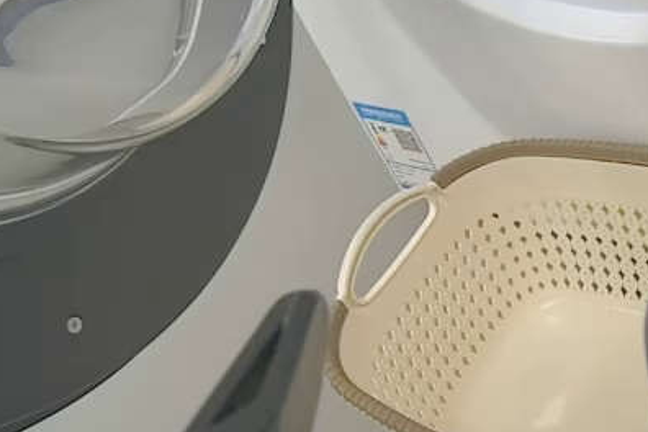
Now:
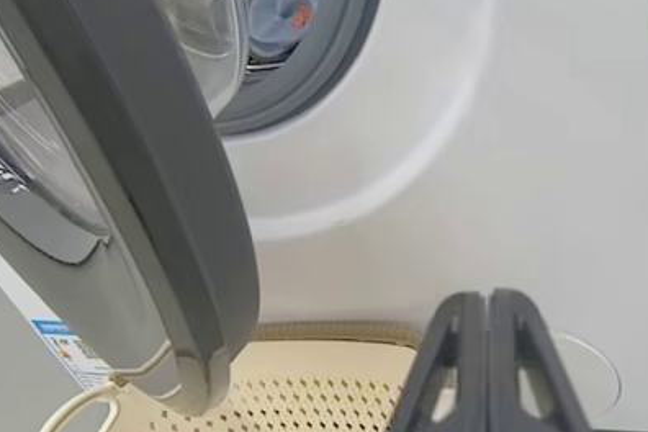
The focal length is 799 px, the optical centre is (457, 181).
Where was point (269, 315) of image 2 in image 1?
[604, 132]
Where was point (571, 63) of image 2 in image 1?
out of view
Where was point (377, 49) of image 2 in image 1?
out of view
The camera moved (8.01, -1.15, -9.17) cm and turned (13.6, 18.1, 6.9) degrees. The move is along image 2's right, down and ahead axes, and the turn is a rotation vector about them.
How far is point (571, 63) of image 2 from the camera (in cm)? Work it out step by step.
In image 1: out of view, so can't triangulate
Depth by eye ≈ 41.1 cm
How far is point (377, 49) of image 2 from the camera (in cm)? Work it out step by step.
In image 1: out of view, so can't triangulate
Depth by eye ≈ 45.8 cm
